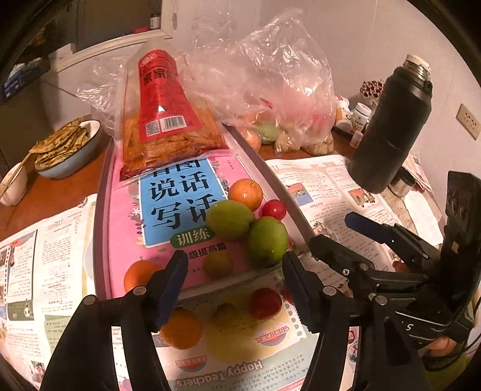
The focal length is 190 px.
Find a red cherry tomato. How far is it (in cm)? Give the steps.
Position in the image: (274, 208)
Edges: (263, 206), (286, 211)
Span in the image = sqrt((286 - 263)^2 + (211 - 206)^2) = 24 px
Actual span ≈ 2.8 cm
Distance from the camera = focal length * actual span / span in the image = 190 * 2.8 / 24 = 22.2 cm
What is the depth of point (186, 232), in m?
0.205
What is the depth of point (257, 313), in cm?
14.7
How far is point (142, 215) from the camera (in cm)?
21.2
